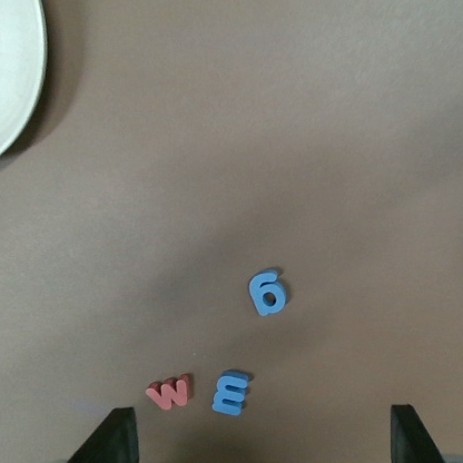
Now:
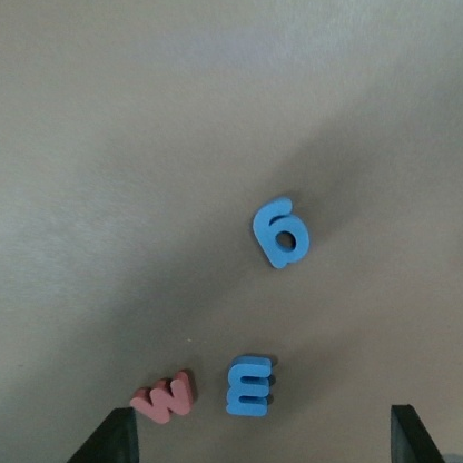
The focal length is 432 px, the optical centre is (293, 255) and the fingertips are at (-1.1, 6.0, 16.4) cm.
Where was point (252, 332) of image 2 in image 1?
[238, 355]
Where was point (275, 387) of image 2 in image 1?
[249, 396]
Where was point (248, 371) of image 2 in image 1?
[232, 382]
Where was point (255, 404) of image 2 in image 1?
[232, 406]
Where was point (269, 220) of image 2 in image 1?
[261, 284]
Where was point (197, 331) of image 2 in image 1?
[201, 348]
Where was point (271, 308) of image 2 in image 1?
[253, 341]
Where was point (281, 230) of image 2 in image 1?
[267, 291]
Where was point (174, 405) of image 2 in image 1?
[176, 398]
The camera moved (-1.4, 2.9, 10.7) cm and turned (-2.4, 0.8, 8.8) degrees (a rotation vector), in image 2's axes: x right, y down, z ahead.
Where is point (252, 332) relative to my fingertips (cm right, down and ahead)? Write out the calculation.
Same point in image 1: (238, 355)
Lens distortion: small
Corrected for the turn = (238, 355) rotated by (2.4, -0.8, -8.8) degrees = (247, 344)
Shift in y = 344 − 332 = 12 px
Pixels from centre = 344 − 255 = 89 px
Depth = (focal length × move down − pixels from centre × move ahead) / shift = (432 × 2.9 − 89 × 10.7) / 12 = (1252.8 − 952.3) / 12 = 300.5 / 12 = 25.0 cm
Right of the camera = (x − centre x) × depth / focal length = (252 − 293) × 25.0 / 432 = -2.4 cm
Down from the camera = (y − centre y) × depth / focal length = (332 − 255) × 25.0 / 432 = 4.5 cm
Offset = (right, down, depth) − fingertips = (-2.4, 4.5, 25.0) − (-1.1, 6.0, 16.4) = (-1.3, -1.5, 8.6) cm
Would the fingertips close on that exact spot? no
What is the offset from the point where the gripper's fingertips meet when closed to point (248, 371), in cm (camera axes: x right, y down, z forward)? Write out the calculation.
Same point in image 1: (232, 382)
Lens distortion: small
Corrected for the turn = (232, 382) rotated by (2.4, -0.8, -8.8) degrees = (245, 371)
Shift in x = 245 − 248 = -3 px, too small to triangulate
Depth by eye ≈ 24.3 cm
Right of the camera = (x − centre x) × depth / focal length = (248 − 293) × 24.3 / 432 = -2.5 cm
Down from the camera = (y − centre y) × depth / focal length = (371 − 255) × 24.3 / 432 = 6.5 cm
Offset = (right, down, depth) − fingertips = (-2.5, 6.5, 24.3) − (-1.1, 6.0, 16.4) = (-1.4, 0.5, 7.9) cm
Would the fingertips close on that exact spot? no
